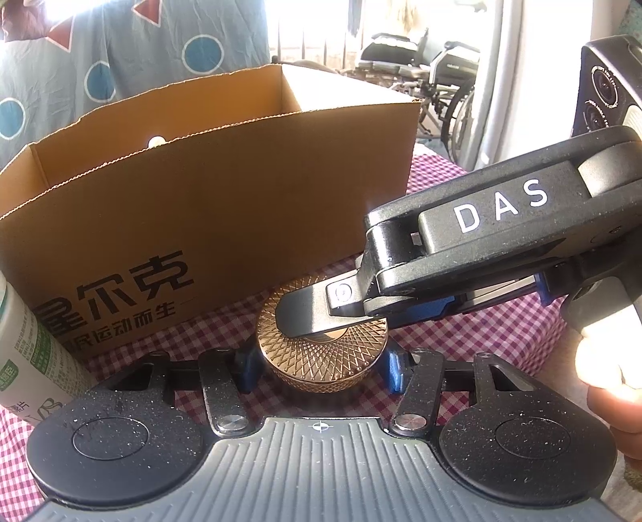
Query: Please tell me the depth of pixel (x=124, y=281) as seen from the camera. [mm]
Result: ~124 millimetres
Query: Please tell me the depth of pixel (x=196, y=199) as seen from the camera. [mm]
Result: ~120 millimetres
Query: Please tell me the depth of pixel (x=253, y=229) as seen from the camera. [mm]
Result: ~148 millimetres
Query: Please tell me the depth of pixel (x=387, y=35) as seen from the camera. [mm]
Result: ~1147 millimetres
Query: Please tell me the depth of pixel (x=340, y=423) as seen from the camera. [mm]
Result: ~64 millimetres
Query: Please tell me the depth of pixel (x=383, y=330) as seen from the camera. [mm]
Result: ~117 millimetres
